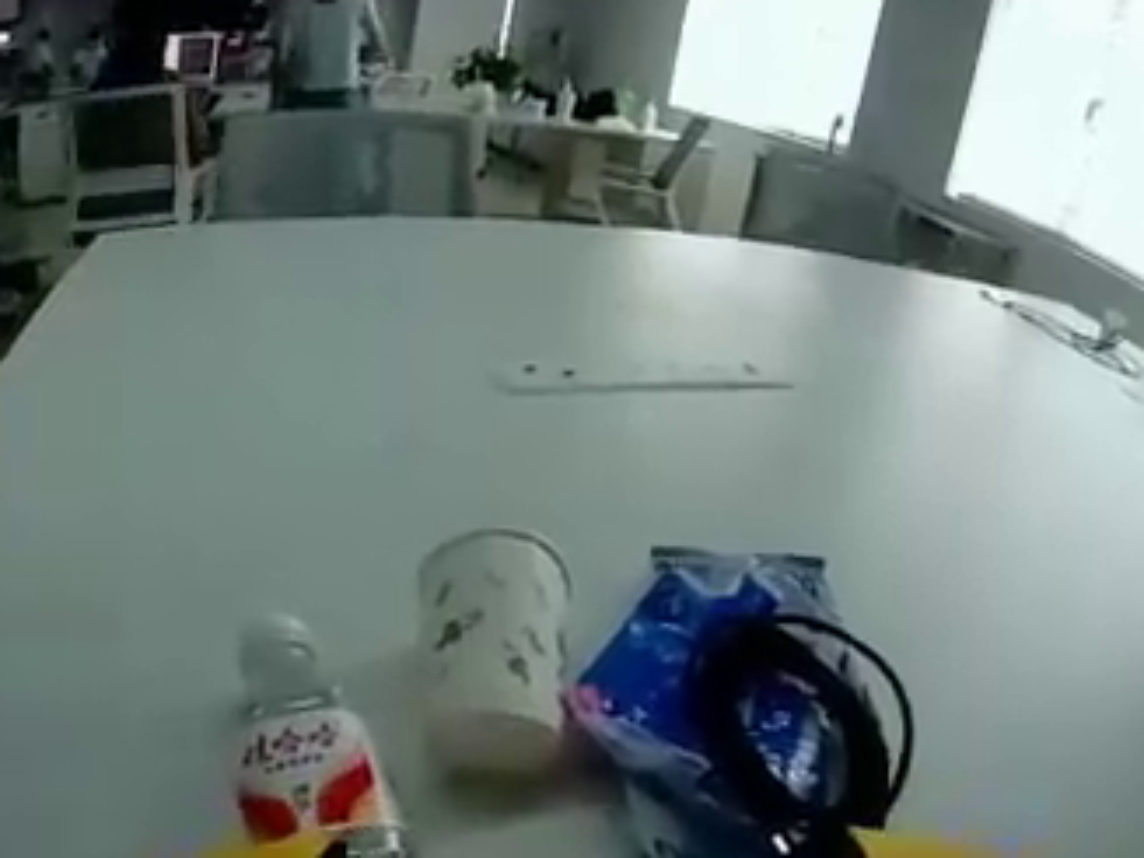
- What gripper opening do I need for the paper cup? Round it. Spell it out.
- Two inches
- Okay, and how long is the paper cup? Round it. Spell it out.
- Four inches
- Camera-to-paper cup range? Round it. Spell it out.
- Eleven inches
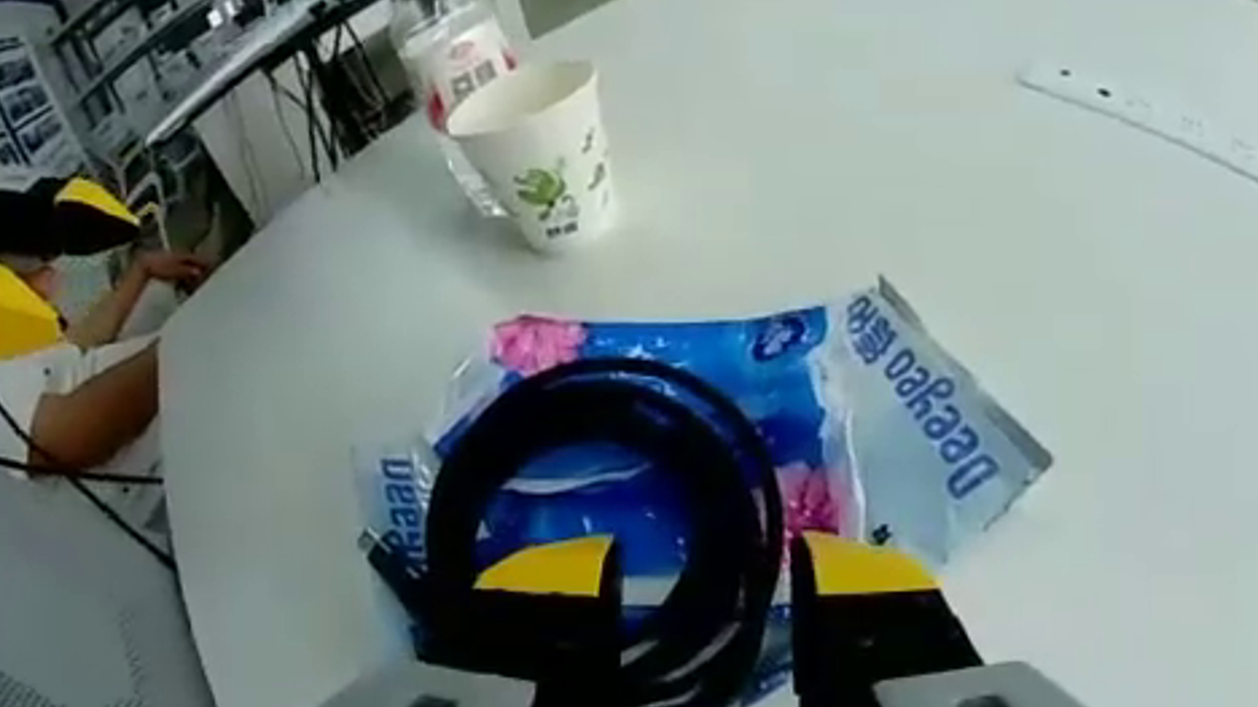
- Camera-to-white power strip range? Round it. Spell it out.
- Eleven inches
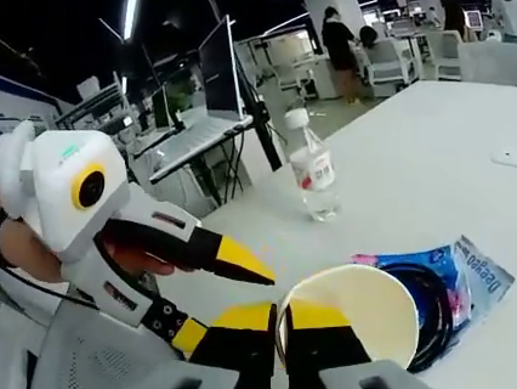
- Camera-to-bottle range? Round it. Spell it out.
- Fourteen inches
